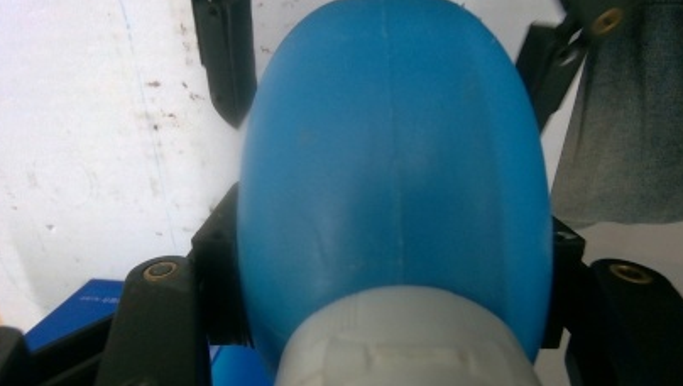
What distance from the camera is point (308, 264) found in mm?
67

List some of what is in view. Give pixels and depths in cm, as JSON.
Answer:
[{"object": "bottle", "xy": [394, 171], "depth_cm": 6.6}]

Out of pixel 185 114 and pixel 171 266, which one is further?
pixel 185 114

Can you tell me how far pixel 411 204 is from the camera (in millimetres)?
66

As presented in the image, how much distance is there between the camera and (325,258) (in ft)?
0.217

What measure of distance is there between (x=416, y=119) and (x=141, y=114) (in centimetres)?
26.2

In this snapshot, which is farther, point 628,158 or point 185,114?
point 628,158

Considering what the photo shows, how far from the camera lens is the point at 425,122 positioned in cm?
6.7

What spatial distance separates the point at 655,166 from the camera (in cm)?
34.8

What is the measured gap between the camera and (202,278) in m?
0.080

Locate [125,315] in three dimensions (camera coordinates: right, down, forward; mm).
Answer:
(-37, 21, 62)

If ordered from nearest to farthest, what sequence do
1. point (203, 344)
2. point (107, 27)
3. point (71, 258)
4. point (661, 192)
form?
point (203, 344), point (107, 27), point (71, 258), point (661, 192)

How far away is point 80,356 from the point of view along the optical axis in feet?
0.223

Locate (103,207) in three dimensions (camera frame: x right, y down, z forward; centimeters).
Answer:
(-20.1, 1.2, 30.5)

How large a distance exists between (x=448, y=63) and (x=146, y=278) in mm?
72

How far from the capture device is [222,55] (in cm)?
12.1

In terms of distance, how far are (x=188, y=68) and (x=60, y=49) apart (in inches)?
3.70
